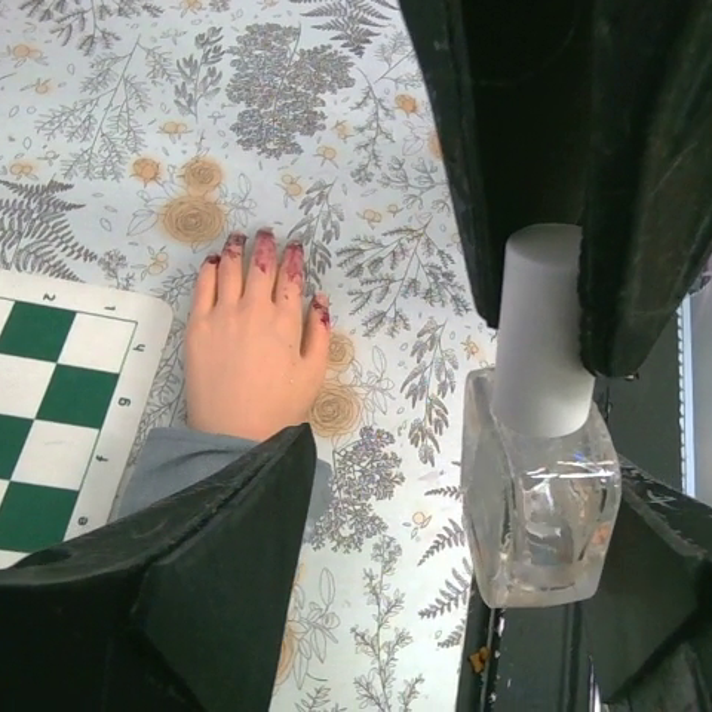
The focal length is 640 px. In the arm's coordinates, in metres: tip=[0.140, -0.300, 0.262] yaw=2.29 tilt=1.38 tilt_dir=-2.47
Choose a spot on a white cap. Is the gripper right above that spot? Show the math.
White cap: pixel (543, 381)
Going straight down, the gripper lands at: (429, 442)
Offset right in the image ≈ 0.006 m
Offset up in the image ≈ -0.011 m (measured in the arm's xy plane; from this camera angle, the point appears above the landing spot)
Image right, in the arm's axes = (cos(yaw), sin(yaw)) = (cos(2.29), sin(2.29)) = (-0.659, 0.752)
Image up, in the arm's axes = (-sin(yaw), cos(yaw)) = (-0.752, -0.659)
Move = offset right × image right + offset up × image up = 0.006 × (-0.659, 0.752) + (-0.011) × (-0.752, -0.659) = (0.004, 0.012) m
New position = tip + move = (0.140, -0.300) + (0.004, 0.012) = (0.144, -0.288) m
Length of the move = √(0.004² + 0.012²) = 0.013 m
Lined up (within 0.02 m)? 0.013 < 0.02, so yes
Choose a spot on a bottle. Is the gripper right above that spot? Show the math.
Bottle: pixel (539, 451)
Going straight down, the gripper lands at: (429, 442)
Offset right in the image ≈ 0.008 m
Offset up in the image ≈ -0.018 m
Image right, in the arm's axes = (cos(yaw), sin(yaw)) = (cos(2.29), sin(2.29)) = (-0.659, 0.752)
Image up, in the arm's axes = (-sin(yaw), cos(yaw)) = (-0.752, -0.659)
Move = offset right × image right + offset up × image up = 0.008 × (-0.659, 0.752) + (-0.018) × (-0.752, -0.659) = (0.008, 0.018) m
New position = tip + move = (0.140, -0.300) + (0.008, 0.018) = (0.148, -0.282) m
Length of the move = √(0.008² + 0.018²) = 0.01970 m
Lined up (within 0.02 m)? 0.01970 < 0.02, so yes
